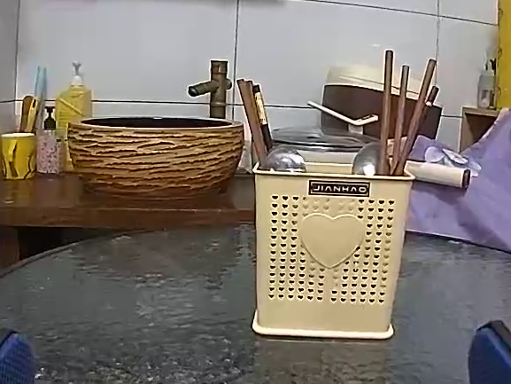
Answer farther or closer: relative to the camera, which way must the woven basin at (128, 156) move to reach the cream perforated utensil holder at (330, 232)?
closer
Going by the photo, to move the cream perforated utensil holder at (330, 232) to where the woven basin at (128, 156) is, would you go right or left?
left
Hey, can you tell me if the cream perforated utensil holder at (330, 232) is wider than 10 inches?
no
